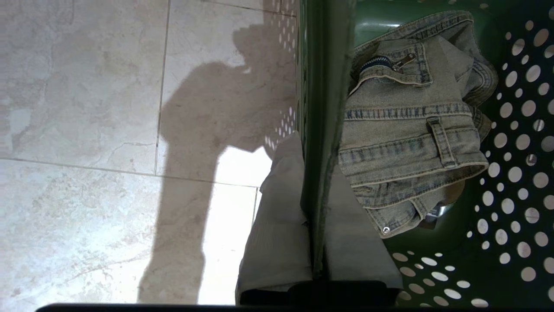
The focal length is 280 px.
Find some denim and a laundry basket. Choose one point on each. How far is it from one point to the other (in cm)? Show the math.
Denim: pixel (416, 128), depth ≈ 30.9 cm
Laundry basket: pixel (476, 262), depth ≈ 32.0 cm
Difference across the image ≈ 17.2 cm
Depth difference = 32.0 - 30.9 = 1.1 cm
Distance = sqrt(difference across the image^2 + depth difference^2) = sqrt(17.2^2 + 1.1^2) = 17.2 cm
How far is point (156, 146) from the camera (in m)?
0.57
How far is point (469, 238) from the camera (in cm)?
35.3
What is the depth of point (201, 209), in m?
0.59
